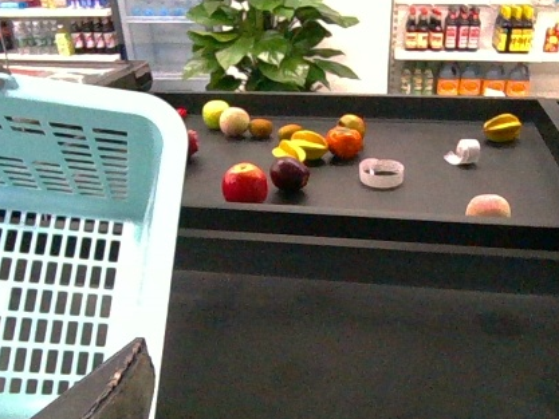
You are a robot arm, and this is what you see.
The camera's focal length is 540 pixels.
Estimate depth: the basket near (22,240). Answer in inches. Reply in plain English.
Its depth is about 19.7 inches.
Estimate depth: the point at (452,137). Answer in inches. Reply in plain English.
Its depth is about 55.3 inches.
Estimate depth: the point at (295,143). Answer in inches. Reply in plain English.
Its depth is about 50.9 inches.
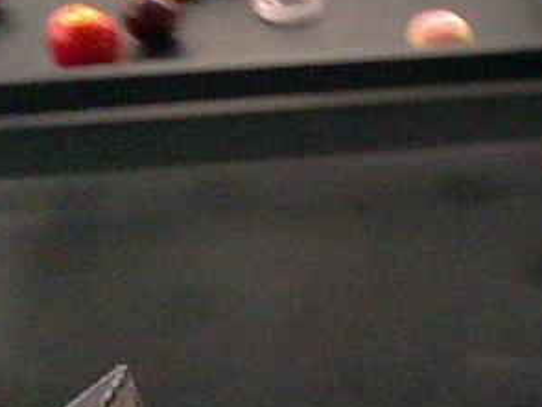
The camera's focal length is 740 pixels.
Estimate depth: the point at (423,41). Answer in inches. Reply in plain English.
Its depth is about 38.0 inches.
Estimate depth: the point at (325,376). Answer in inches. Reply in plain English.
Its depth is about 23.7 inches.
Estimate depth: the point at (437,369). Answer in inches. Reply in plain English.
Its depth is about 23.4 inches.
